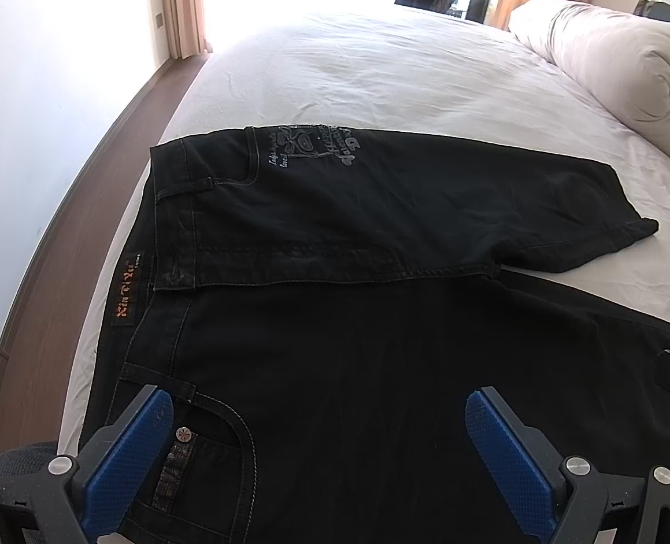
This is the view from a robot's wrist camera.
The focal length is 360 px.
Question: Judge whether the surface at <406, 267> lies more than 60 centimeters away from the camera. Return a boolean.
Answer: false

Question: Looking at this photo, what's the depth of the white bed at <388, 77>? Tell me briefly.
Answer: About 52.5 centimeters.

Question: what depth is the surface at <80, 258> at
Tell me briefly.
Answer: Maybe 105.4 centimeters.

